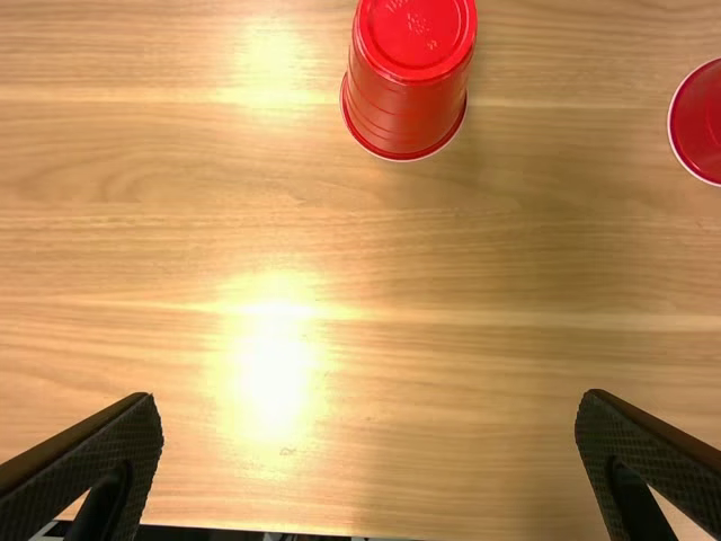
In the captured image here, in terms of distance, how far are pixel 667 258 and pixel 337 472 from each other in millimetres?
305

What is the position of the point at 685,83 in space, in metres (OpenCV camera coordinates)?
(0.240, -0.138, 0.325)

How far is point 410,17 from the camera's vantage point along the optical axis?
221mm

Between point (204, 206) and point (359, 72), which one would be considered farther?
point (204, 206)

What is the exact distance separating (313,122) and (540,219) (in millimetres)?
188

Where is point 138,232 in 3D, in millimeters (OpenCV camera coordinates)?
(-177, -28, 344)

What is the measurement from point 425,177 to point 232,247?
0.518 ft

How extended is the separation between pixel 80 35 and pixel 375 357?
33.9cm

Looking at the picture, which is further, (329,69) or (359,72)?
(329,69)

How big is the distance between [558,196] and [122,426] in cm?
33.2

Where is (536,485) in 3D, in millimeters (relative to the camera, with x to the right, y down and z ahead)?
(136, 171, 344)

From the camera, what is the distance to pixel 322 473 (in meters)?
0.348

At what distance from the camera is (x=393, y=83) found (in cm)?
22.9

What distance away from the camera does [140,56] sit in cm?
33.7

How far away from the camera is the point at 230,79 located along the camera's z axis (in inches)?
13.24

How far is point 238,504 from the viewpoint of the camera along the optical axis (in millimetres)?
351

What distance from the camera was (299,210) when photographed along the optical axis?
34.0 cm

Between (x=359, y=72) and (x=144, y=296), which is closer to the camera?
(x=359, y=72)

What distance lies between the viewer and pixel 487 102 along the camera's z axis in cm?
33.2

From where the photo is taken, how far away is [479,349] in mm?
341

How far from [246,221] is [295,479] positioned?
0.208 meters
